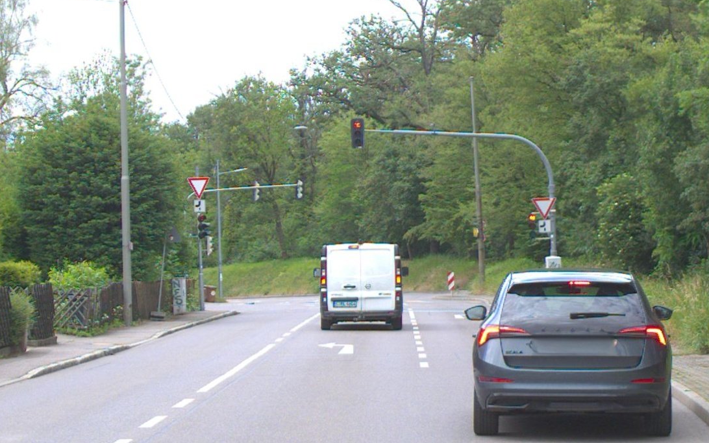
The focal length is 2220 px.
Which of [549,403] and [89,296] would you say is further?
[89,296]

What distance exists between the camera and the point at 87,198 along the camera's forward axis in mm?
59792

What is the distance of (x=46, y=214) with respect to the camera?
60180 millimetres

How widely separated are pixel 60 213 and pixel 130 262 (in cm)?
255

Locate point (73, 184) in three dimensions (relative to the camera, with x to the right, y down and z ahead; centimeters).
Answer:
(-753, -99, 5961)

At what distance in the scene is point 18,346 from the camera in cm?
3809

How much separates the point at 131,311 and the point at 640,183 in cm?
3092

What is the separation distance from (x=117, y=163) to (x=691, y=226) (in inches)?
778

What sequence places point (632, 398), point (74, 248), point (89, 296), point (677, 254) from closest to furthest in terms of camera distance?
1. point (632, 398)
2. point (89, 296)
3. point (74, 248)
4. point (677, 254)

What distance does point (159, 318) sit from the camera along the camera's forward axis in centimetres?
5835

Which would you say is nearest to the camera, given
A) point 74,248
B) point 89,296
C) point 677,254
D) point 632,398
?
point 632,398

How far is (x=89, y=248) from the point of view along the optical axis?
59.5 metres

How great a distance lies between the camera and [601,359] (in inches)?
722

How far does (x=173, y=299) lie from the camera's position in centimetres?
6269

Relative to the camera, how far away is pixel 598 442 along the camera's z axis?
19874 mm

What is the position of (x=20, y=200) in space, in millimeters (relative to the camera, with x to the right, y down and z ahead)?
(-9392, -581, 62429)

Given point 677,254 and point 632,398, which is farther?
point 677,254

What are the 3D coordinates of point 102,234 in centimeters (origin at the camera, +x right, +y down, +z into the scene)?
(-674, 34, 5947)

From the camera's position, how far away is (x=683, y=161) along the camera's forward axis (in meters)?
69.1

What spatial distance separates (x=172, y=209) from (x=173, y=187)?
2.20 feet

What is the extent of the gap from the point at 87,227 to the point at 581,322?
138 feet

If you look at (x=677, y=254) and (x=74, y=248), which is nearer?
(x=74, y=248)

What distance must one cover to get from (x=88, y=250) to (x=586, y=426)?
41.9 m
